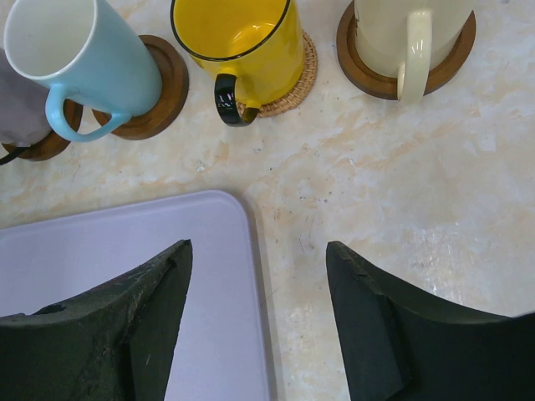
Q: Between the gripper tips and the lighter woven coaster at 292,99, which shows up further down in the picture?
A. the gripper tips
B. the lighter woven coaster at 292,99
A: A
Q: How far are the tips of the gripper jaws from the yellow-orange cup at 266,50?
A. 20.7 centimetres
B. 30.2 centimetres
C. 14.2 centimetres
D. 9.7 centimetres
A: C
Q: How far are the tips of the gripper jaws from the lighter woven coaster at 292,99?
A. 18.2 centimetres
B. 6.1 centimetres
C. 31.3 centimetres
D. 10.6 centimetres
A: A
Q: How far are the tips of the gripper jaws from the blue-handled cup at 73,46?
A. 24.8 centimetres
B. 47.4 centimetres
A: A
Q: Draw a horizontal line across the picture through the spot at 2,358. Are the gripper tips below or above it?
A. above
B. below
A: A
